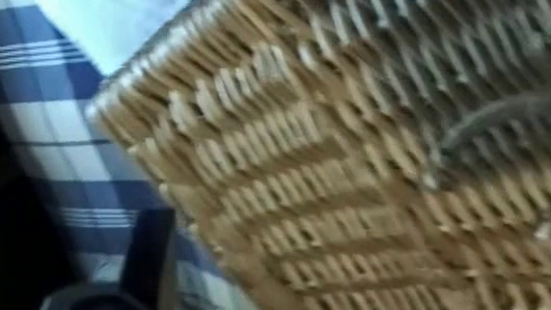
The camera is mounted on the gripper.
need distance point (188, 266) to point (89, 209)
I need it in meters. 0.227
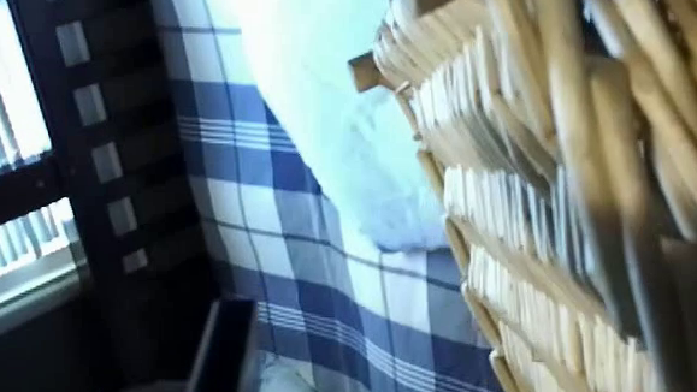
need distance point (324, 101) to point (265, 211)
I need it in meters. 0.411
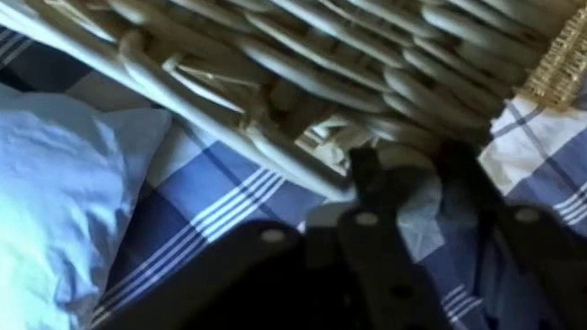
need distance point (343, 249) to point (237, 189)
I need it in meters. 0.669
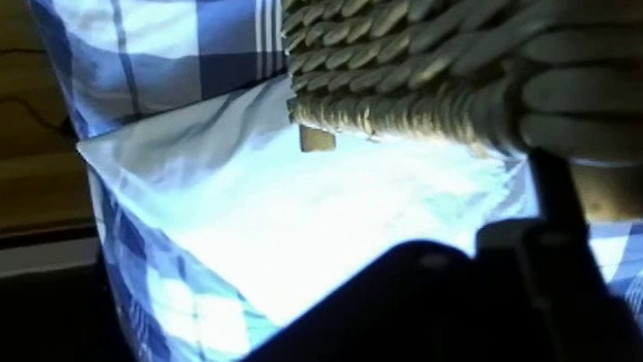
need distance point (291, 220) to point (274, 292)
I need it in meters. 0.167
